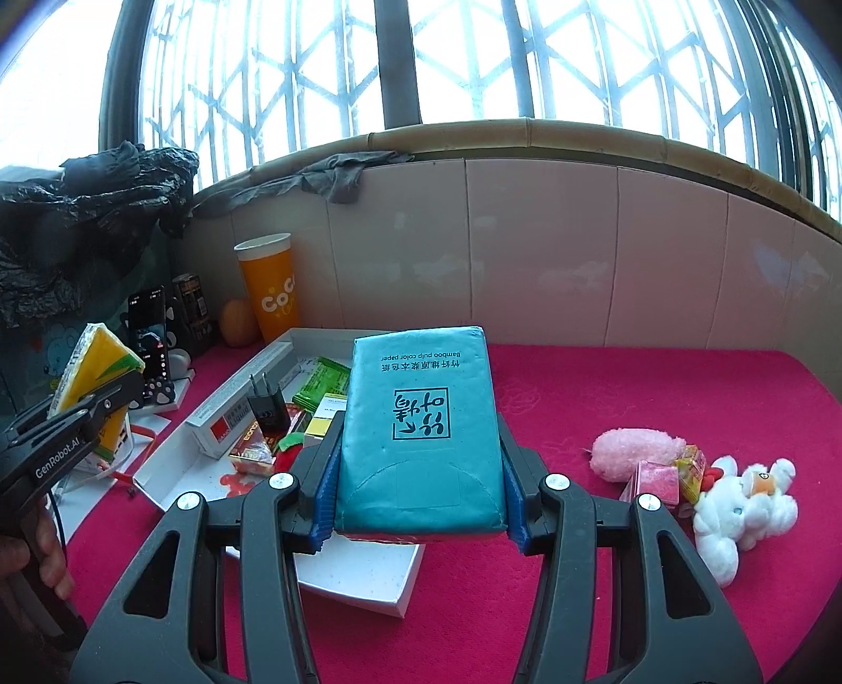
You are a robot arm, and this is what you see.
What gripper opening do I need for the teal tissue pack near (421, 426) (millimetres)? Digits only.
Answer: 46
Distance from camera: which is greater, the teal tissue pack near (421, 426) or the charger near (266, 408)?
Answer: charger
